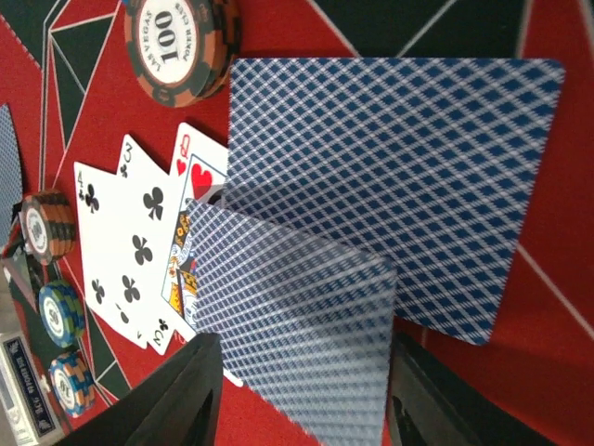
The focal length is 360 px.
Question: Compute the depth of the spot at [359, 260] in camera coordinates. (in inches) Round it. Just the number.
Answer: 4

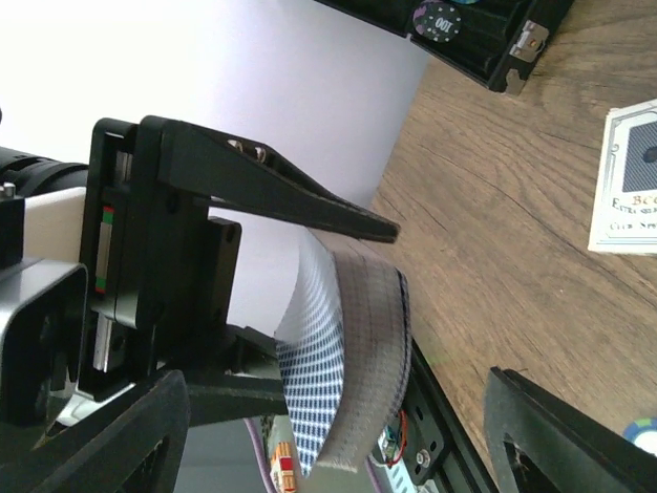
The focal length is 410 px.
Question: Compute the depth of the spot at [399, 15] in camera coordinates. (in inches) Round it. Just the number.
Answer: 20

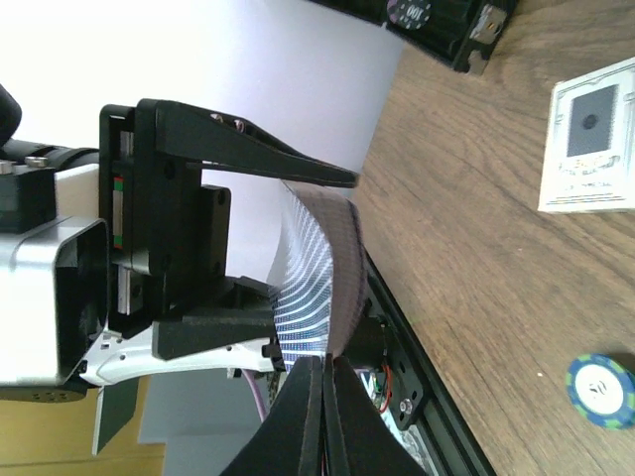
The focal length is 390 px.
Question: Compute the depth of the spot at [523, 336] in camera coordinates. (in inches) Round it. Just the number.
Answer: 12

